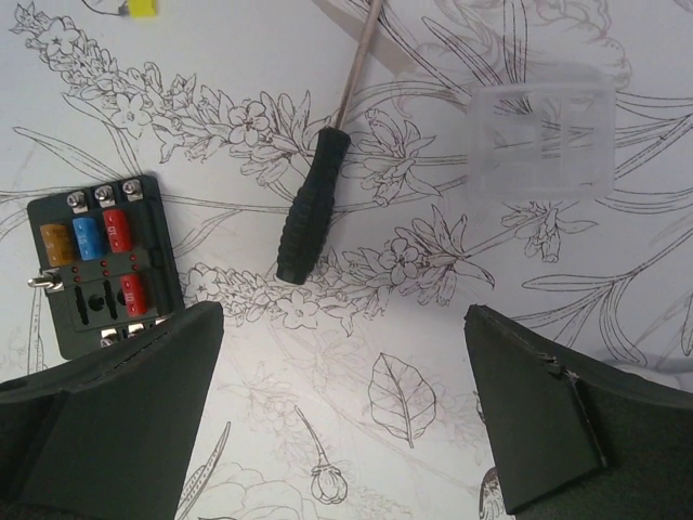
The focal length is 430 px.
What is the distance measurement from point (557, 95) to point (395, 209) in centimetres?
9.2

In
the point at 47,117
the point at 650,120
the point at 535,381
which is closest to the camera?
the point at 535,381

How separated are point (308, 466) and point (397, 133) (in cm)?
17.5

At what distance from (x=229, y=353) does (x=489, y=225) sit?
14.6 centimetres

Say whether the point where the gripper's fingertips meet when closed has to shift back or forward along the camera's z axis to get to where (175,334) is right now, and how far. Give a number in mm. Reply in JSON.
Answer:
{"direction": "back", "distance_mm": 42}

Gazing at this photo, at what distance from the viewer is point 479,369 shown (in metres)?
0.138

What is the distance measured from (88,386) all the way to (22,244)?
202mm

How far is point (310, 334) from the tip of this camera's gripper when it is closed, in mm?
70

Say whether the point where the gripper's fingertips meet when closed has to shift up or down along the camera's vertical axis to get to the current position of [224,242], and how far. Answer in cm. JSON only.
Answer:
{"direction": "up", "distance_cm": 2.8}

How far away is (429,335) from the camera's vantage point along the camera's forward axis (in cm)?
21.1

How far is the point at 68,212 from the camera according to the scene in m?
0.215

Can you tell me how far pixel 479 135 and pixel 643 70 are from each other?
80 millimetres

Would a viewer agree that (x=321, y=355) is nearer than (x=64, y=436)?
No

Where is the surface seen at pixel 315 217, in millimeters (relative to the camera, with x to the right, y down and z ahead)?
(-16, -21, 194)

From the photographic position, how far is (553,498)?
89 mm

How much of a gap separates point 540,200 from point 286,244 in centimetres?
12.2

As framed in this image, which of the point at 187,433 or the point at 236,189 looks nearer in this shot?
the point at 187,433

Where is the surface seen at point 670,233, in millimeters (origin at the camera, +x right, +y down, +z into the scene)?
(151, -14, 198)

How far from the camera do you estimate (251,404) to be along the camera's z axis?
0.220m

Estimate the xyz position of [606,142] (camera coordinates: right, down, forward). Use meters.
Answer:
(0.121, -0.056, 0.198)

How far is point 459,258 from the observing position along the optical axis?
0.679 ft

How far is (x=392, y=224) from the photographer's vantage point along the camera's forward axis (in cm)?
20.8

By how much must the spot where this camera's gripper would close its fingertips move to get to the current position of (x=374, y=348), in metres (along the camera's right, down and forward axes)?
(0.018, 0.025, 0.064)

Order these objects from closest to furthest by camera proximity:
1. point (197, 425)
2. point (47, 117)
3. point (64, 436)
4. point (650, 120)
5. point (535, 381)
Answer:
1. point (64, 436)
2. point (535, 381)
3. point (197, 425)
4. point (650, 120)
5. point (47, 117)

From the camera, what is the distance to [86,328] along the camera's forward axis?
0.204 m

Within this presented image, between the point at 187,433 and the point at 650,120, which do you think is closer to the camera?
the point at 187,433

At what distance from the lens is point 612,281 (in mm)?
202
